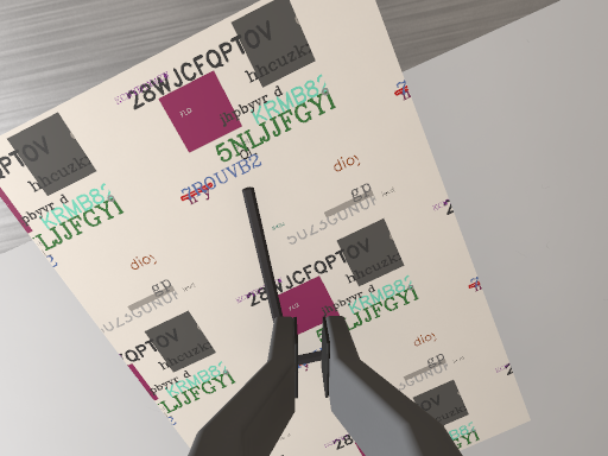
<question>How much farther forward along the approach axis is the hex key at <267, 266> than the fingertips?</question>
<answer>Approximately 0.5 centimetres.</answer>
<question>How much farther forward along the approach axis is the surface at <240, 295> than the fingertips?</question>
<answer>Approximately 0.9 centimetres.</answer>
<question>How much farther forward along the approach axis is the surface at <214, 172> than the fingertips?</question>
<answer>Approximately 0.9 centimetres.</answer>
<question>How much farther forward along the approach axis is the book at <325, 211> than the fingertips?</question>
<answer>Approximately 1.0 centimetres.</answer>
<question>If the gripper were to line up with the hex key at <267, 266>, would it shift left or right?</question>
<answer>Looks like left.</answer>
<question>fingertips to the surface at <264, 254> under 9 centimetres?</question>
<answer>yep</answer>
